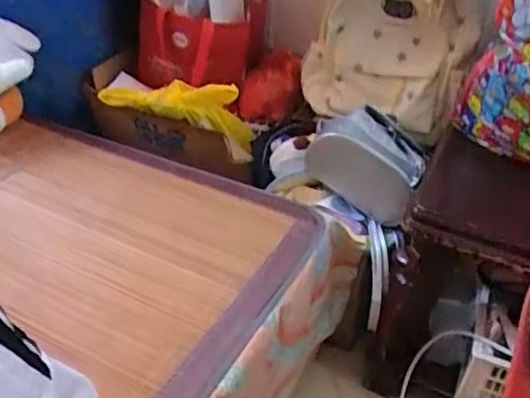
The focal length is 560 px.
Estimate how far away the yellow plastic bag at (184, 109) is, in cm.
108.1
